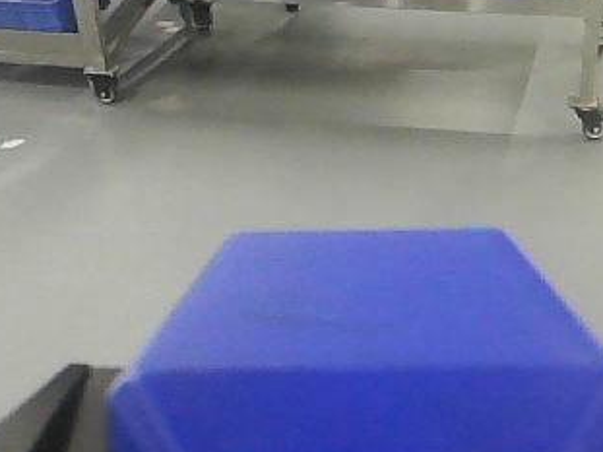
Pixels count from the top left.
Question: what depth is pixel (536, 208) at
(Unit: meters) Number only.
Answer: 2.20

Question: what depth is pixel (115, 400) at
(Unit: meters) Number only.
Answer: 0.08

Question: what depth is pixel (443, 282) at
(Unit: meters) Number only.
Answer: 0.10

